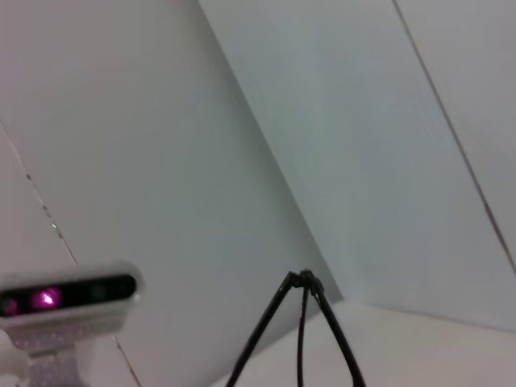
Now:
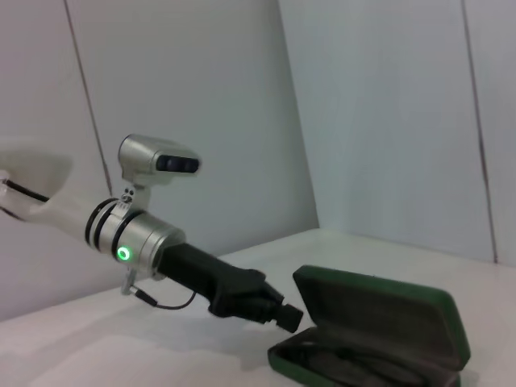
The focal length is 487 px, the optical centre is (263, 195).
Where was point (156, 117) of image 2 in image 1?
[144, 237]
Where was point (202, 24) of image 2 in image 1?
[168, 128]
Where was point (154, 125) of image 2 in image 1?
[144, 246]
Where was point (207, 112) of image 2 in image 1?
[197, 214]
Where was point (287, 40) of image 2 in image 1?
[261, 117]
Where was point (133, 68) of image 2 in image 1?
[107, 197]
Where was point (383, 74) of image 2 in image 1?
[365, 145]
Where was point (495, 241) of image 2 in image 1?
out of view
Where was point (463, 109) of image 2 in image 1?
[462, 177]
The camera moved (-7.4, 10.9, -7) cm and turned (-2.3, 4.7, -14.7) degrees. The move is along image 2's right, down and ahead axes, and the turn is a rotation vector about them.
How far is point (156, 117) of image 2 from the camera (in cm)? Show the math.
In image 1: (144, 237)
Lens distortion: small
Without the rotation = (144, 237) rotated by (2.3, -4.7, 14.7) degrees = (97, 181)
Disparity in y = 181 − 117 = 64 px
Pixels from centre = 181 − 195 = -14 px
Depth = (focal length × move down − pixels from centre × move ahead) ÷ disparity = (487 × 10.9 − (-14) × (-7)) ÷ 64 = (5308.3 − 98) ÷ 64 = 5210.3 ÷ 64 = 81.4 cm
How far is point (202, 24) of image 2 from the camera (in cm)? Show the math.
In image 1: (168, 128)
Lens distortion: small
Without the rotation = (168, 128) rotated by (2.3, -4.7, 14.7) degrees = (149, 79)
Disparity in y = 79 − 24 = 55 px
Pixels from centre = 79 − 195 = -116 px
Depth = (focal length × move down − pixels from centre × move ahead) ÷ disparity = (487 × 10.9 − (-116) × (-7)) ÷ 55 = (5308.3 − 812) ÷ 55 = 4496.3 ÷ 55 = 81.8 cm
